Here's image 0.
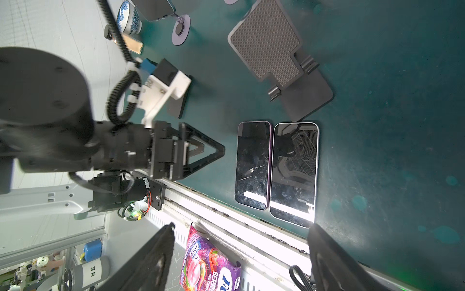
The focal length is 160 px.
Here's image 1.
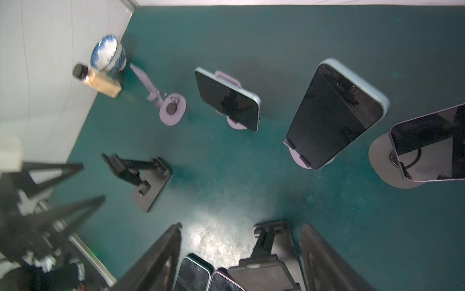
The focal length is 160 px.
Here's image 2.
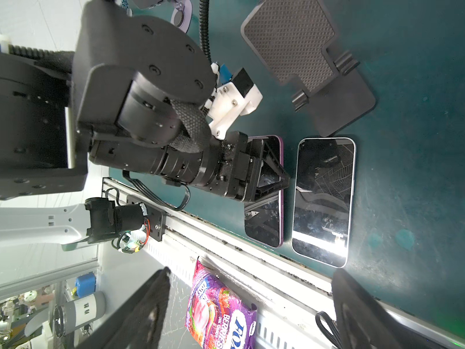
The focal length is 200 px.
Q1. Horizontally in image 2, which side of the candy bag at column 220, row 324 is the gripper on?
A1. Right.

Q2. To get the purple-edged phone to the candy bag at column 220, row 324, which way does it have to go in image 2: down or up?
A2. Down.

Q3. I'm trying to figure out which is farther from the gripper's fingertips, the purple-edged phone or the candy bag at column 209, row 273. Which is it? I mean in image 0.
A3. The candy bag.

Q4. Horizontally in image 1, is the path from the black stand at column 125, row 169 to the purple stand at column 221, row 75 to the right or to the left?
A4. Right.

